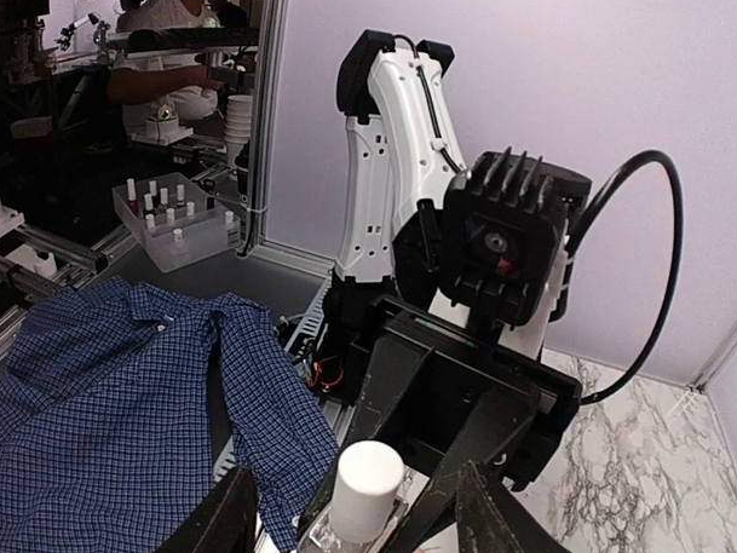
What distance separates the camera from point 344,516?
94 mm

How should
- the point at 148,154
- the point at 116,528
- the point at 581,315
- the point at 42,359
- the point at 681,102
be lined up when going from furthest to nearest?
the point at 148,154
the point at 581,315
the point at 681,102
the point at 42,359
the point at 116,528

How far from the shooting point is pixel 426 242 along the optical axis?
11.34 inches

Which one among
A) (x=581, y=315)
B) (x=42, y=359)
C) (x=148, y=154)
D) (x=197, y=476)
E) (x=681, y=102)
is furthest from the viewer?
(x=148, y=154)

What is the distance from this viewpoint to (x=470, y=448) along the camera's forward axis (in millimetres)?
128

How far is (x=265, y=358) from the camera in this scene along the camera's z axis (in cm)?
50.1

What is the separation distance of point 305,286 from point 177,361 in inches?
12.01

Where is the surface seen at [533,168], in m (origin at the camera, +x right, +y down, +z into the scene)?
(0.048, -0.031, 0.113)

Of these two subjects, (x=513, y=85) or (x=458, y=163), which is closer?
(x=458, y=163)

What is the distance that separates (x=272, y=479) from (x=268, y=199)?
0.520 m

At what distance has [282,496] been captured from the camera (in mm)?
393

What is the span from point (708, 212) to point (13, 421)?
109.0cm

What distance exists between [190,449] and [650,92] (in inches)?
31.76

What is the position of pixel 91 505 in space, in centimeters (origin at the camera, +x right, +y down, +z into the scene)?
(-29.0, 24.3, 32.6)

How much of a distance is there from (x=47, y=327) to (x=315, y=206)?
498 mm

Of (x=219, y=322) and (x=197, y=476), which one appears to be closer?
(x=197, y=476)

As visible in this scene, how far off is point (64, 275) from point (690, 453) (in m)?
1.152

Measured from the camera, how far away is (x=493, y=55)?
0.545 m

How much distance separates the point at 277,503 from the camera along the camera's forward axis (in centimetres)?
39.1

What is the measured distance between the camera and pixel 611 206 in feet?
2.013

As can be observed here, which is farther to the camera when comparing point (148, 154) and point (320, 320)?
point (148, 154)

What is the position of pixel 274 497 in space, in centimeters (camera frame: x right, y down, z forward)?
(-9.9, 23.6, 39.4)

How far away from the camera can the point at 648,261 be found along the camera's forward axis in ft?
2.104
